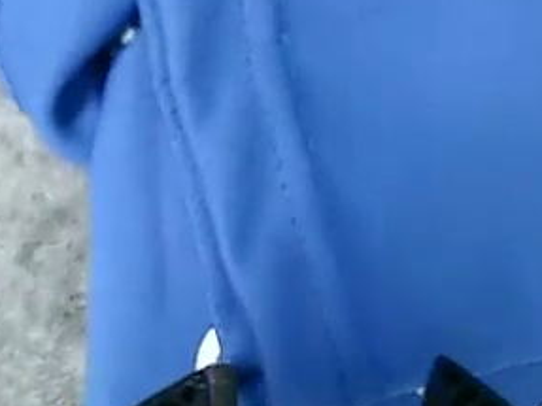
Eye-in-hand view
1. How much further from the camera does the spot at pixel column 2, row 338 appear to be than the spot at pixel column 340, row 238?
1.4 in
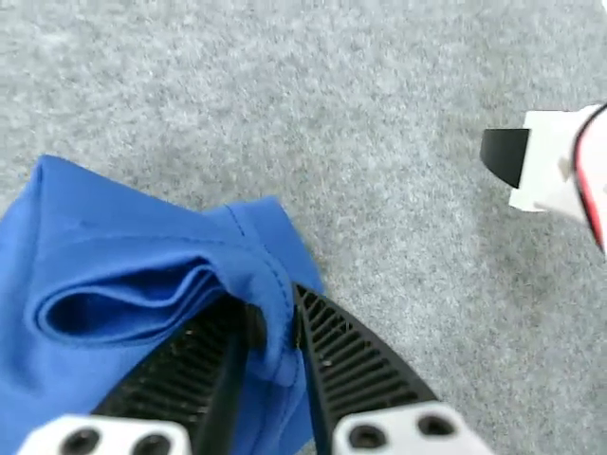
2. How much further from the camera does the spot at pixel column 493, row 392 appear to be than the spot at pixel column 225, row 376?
5.4 in
